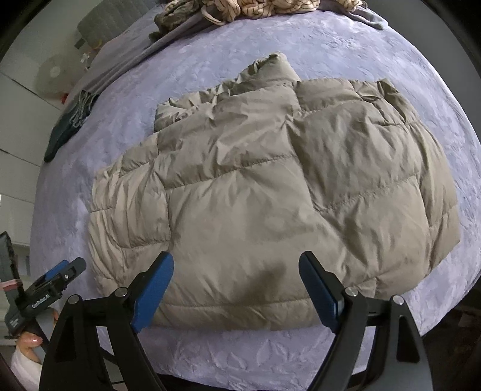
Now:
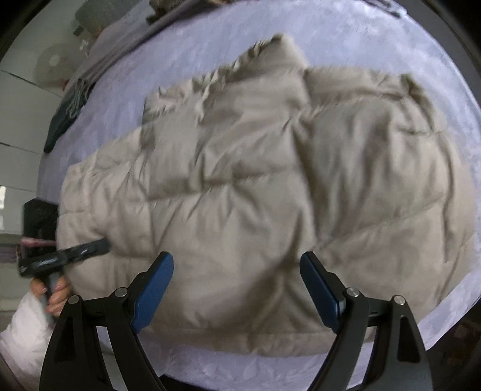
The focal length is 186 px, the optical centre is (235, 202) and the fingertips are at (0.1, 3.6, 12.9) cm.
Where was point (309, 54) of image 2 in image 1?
[300, 68]
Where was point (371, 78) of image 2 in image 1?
[350, 87]
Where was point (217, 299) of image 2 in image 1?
[229, 269]
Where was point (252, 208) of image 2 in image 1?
[258, 186]
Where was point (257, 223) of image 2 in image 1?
[262, 197]
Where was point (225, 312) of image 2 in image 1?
[237, 283]
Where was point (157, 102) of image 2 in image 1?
[169, 110]
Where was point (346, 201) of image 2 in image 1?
[335, 177]
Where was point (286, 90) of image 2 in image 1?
[282, 98]
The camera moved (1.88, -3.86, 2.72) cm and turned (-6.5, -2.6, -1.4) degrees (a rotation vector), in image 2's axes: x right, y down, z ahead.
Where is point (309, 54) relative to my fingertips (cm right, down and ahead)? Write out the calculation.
In image 1: (300, 68)
Lens distortion: too large to triangulate
Depth ≈ 18.0 cm
Right of the camera ≈ 10.3 cm
Down from the camera ≈ -20.6 cm
Offset = (right, down, depth) − fingertips = (10.3, -20.6, 18.0) − (0.1, 3.6, 12.9) = (10.2, -24.2, 5.1) cm
Is that point where the fingertips would close? no
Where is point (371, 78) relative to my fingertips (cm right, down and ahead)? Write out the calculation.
In image 1: (350, 87)
Lens distortion: too large to triangulate
Depth ≈ 14.5 cm
Right of the camera ≈ 17.2 cm
Down from the camera ≈ -15.6 cm
Offset = (right, down, depth) − fingertips = (17.2, -15.6, 14.5) − (0.1, 3.6, 12.9) = (17.1, -19.2, 1.6) cm
Is that point where the fingertips would close? no
